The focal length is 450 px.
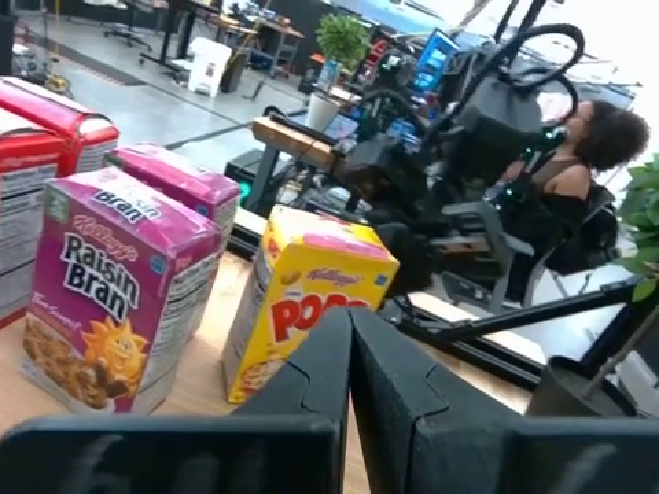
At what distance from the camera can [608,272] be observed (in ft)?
7.247

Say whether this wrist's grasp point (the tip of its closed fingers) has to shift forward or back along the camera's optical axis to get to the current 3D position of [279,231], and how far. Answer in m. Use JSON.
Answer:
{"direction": "forward", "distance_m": 0.133}

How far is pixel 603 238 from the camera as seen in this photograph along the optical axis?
2176 mm

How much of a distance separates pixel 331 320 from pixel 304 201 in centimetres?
275.1

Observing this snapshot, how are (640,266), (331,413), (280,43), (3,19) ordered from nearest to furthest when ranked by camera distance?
(331,413), (640,266), (3,19), (280,43)

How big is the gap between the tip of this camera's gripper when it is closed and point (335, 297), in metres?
0.147

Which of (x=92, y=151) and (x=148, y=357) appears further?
(x=92, y=151)

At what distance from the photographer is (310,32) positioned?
528.8cm

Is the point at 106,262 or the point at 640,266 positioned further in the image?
the point at 640,266

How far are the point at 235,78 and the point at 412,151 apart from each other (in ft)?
18.792

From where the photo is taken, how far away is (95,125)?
26.6cm

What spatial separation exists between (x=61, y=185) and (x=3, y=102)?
11.0 centimetres

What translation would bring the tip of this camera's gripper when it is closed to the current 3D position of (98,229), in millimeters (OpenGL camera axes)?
(-108, 28, -81)

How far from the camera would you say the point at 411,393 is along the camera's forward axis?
0.065 m

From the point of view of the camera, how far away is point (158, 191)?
9.34 inches

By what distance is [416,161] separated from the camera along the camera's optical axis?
35.6cm

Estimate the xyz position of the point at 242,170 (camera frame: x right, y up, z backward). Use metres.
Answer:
(-0.445, 0.386, -2.245)

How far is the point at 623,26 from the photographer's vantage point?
3.815 metres

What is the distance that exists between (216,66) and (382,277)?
5.562 m

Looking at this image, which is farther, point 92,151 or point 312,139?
point 312,139

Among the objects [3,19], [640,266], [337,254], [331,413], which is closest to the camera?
[331,413]

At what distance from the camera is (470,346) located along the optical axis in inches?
29.41

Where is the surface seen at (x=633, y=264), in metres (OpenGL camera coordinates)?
(0.380, -0.022, -0.567)

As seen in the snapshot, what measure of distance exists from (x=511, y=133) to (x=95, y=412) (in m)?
0.339

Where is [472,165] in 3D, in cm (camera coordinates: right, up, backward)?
(12.0, 6.8, -37.7)

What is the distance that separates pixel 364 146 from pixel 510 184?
1.749 meters

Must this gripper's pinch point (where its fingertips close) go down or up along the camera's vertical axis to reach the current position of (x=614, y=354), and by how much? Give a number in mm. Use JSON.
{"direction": "down", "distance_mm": 131}
